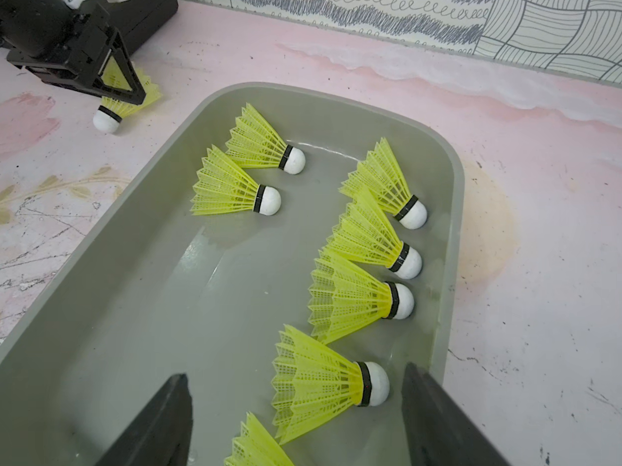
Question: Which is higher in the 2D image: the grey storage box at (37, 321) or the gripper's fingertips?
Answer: the grey storage box at (37, 321)

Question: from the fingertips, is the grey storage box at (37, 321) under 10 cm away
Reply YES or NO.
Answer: NO

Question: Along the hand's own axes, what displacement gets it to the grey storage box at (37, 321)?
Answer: left 17.2 cm, down 7.8 cm, forward 10.0 cm

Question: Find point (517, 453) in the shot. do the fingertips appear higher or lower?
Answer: higher

